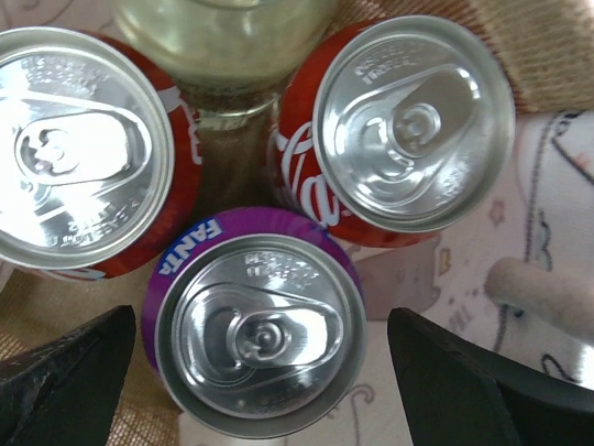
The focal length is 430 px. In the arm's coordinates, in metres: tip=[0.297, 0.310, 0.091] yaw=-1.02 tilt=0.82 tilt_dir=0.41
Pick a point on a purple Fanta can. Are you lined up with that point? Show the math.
Purple Fanta can: pixel (256, 337)
Where the gripper would land if it went straight down: (261, 316)
Error right in the picture: about -0.007 m
Error up in the picture: about 0.002 m
Picture right, in the arm's axes = (cos(yaw), sin(yaw)) = (cos(-1.02), sin(-1.02)) = (0.523, -0.852)
Picture up, in the arm's axes = (-sin(yaw), cos(yaw)) = (0.852, 0.523)
Move = error right * picture right + error up * picture up = -0.007 * (0.523, -0.852) + 0.002 * (0.852, 0.523) = (-0.002, 0.007) m
New position = tip + move = (0.297, 0.310) + (-0.002, 0.007) = (0.295, 0.317) m
Distance to move = sqrt((-0.002)^2 + 0.007^2) = 0.007 m
Lined up (within 0.02 m)? 0.007 < 0.02, so yes
